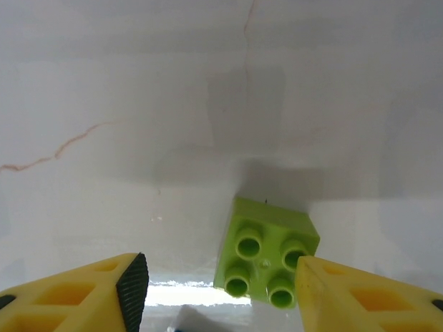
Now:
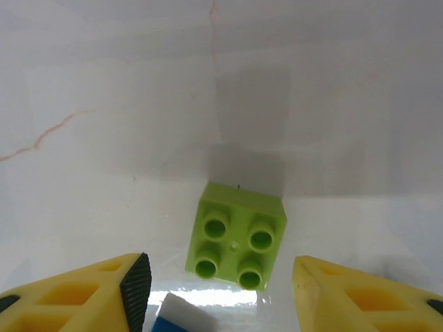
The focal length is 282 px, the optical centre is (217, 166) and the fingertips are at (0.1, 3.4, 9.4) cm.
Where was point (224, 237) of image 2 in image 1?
[258, 256]
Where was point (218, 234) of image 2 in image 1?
[252, 252]
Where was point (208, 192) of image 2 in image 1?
[240, 209]
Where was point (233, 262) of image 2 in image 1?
[264, 280]
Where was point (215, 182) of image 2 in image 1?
[243, 197]
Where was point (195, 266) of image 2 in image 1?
[225, 284]
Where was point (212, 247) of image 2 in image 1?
[244, 265]
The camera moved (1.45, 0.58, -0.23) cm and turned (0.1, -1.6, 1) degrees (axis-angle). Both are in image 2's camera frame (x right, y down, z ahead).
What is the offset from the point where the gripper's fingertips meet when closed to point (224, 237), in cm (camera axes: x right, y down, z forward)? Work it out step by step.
In image 1: (258, 256)
Lens distortion: small
With the camera's turn undone = (258, 256) rotated by (-0.1, 1.6, -1) degrees = (268, 256)
Parallax in x = 268 - 224 = 44 px
Pixels from centre = 268 - 217 = 51 px
Depth = (focal length * move right - pixels from centre * move ahead) / parallax = (282 * 1.45 - 51 * (-0.23)) / 44 = (408.9 - (-11.73)) / 44 = 420.63 / 44 = 9.6 cm
Right of the camera = (x - centre x) * depth / focal length = (224 - 217) * 9.6 / 282 = 0.2 cm
Down from the camera = (y - centre y) * depth / focal length = (237 - 166) * 9.6 / 282 = 2.4 cm
Offset = (right, down, depth) - fingertips = (0.2, 2.4, 9.6) - (0.1, 3.4, 9.4) = (0.1, -1.0, 0.2) cm
Would the fingertips close on that exact spot? maybe
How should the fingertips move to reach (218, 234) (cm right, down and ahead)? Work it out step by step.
In image 1: (252, 252)
Lens distortion: small
With the camera's turn undone = (252, 252) rotated by (-0.1, 1.6, -1) degrees = (262, 252)
Parallax in x = 262 - 218 = 44 px
Pixels from centre = 262 - 217 = 45 px
Depth = (focal length * move right - pixels from centre * move ahead) / parallax = (282 * 1.45 - 45 * (-0.23)) / 44 = (408.9 - (-10.35)) / 44 = 419.25 / 44 = 9.5 cm
Right of the camera = (x - centre x) * depth / focal length = (218 - 217) * 9.5 / 282 = 0.0 cm
Down from the camera = (y - centre y) * depth / focal length = (234 - 166) * 9.5 / 282 = 2.3 cm
Offset = (right, down, depth) - fingertips = (0.0, 2.3, 9.5) - (0.1, 3.4, 9.4) = (-0.1, -1.1, 0.1) cm
Would the fingertips close on that exact spot? maybe
